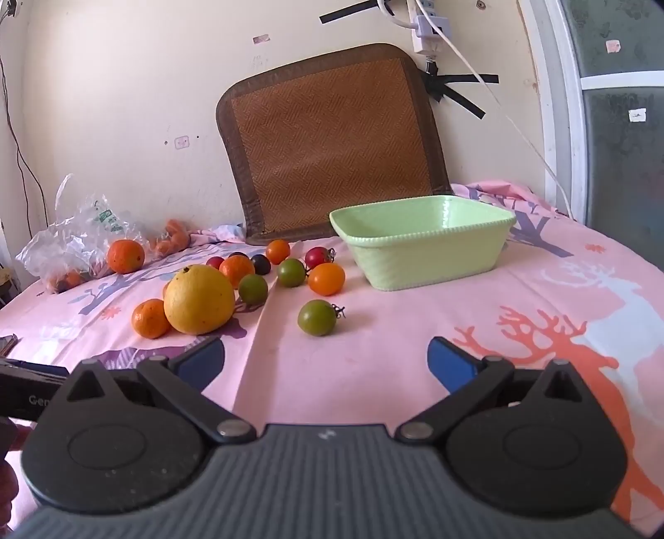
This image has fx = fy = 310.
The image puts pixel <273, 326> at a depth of 9.6 in.
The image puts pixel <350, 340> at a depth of 8.4 in.
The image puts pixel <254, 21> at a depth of 17.8 in.
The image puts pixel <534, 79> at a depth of 17.6 in.
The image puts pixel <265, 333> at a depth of 9.2 in.
